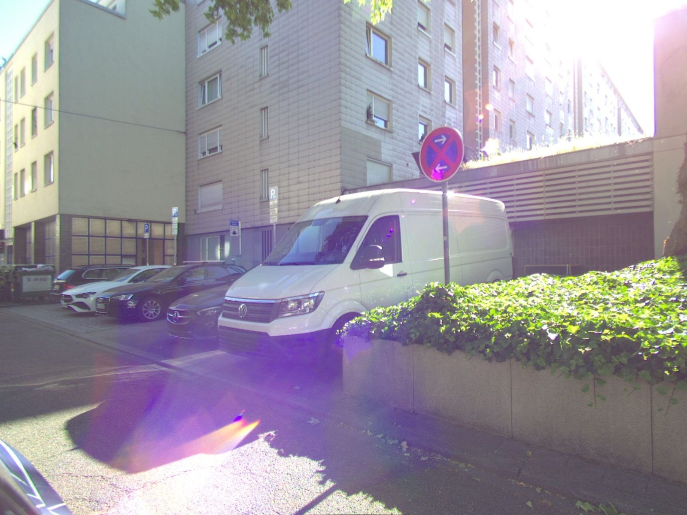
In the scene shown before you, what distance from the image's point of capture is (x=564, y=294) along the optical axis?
449 cm

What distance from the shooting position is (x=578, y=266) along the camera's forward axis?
11.5 meters

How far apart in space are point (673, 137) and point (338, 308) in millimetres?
9160

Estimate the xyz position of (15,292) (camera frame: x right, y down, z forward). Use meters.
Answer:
(-12.46, 1.30, 16.91)

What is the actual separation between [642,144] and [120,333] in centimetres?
1263

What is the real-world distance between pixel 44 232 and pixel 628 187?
26445mm

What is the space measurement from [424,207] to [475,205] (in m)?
1.90

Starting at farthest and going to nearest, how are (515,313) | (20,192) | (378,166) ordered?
(20,192), (378,166), (515,313)

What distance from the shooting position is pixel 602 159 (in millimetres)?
10410

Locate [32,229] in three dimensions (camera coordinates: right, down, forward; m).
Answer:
(-17.88, -1.55, 25.51)

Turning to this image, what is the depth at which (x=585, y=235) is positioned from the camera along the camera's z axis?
1145cm

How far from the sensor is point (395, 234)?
642 centimetres

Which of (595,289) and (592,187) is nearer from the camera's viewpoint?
(595,289)

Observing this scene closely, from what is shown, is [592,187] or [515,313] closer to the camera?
[515,313]

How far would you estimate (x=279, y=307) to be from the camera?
5.22 m

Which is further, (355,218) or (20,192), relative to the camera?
(20,192)

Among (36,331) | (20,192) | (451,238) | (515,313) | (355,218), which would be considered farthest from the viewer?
(20,192)

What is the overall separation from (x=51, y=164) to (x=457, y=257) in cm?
2242

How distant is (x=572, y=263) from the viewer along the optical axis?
11.7 metres

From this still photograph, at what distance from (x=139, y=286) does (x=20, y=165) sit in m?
19.6

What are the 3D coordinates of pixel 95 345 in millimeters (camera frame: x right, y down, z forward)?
(-4874, 1686, 8667)

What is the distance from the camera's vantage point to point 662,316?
307 cm

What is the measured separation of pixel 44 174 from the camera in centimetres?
2181
